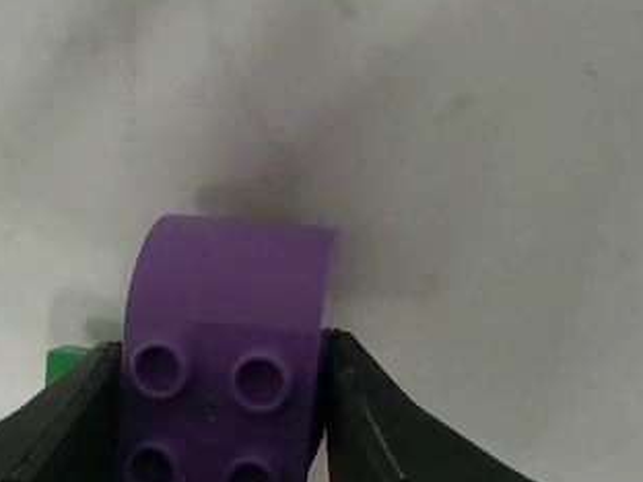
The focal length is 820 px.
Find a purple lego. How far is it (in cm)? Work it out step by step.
Location: (221, 425)
Edges: (125, 397), (316, 406)
Size in pixels = √((316 − 125)² + (406 − 397)²) = 191 px
Actual size ≈ 3.0 cm
Distance from the camera = focal length × actual size ÷ size in pixels = 820 × 3.0 ÷ 191 = 12.9 cm
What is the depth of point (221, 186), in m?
0.15
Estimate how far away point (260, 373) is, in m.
0.12
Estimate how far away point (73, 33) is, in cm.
14.0
